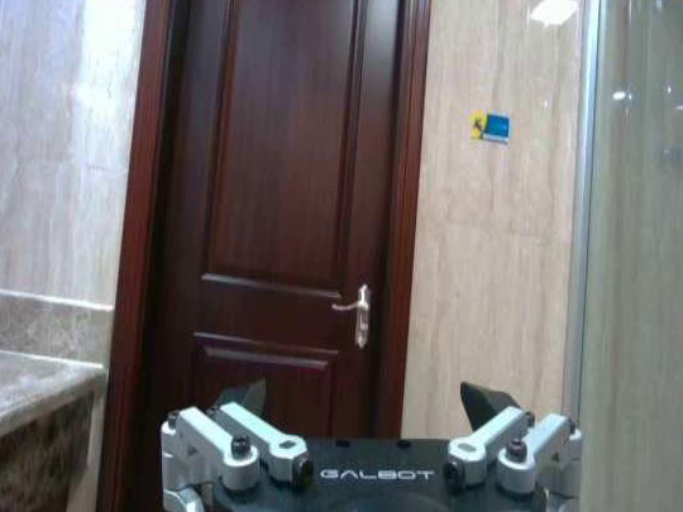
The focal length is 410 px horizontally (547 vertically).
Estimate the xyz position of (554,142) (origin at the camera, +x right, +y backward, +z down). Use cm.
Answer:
(65.9, -125.4, -26.3)

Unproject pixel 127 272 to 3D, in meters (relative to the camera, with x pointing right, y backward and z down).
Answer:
(-0.573, -1.103, 0.033)

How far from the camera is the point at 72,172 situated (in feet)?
3.707

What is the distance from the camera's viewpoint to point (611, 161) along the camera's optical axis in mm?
1197

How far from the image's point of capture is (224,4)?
4.210ft

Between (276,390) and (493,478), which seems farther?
(276,390)

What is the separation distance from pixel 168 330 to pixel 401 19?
1007 millimetres

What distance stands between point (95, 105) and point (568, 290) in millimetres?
1430

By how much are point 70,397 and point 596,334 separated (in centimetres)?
135.8

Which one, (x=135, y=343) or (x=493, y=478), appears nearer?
(x=493, y=478)

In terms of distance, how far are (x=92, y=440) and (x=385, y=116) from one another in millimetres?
1082

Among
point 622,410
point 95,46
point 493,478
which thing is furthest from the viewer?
point 95,46

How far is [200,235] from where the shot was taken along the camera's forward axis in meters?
1.234

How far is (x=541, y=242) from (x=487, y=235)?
0.171 meters

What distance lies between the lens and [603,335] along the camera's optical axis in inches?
44.53

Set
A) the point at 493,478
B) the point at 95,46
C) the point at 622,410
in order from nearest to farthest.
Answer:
the point at 493,478, the point at 622,410, the point at 95,46

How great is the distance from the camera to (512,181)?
1234mm

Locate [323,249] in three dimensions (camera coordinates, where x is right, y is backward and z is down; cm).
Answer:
(-5.3, -126.6, -1.6)

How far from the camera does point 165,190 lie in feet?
3.922

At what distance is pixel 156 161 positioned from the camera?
113.1 centimetres

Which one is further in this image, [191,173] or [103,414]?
[191,173]

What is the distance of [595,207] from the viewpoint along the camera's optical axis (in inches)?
47.34

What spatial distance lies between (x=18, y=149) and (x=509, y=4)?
4.766 feet
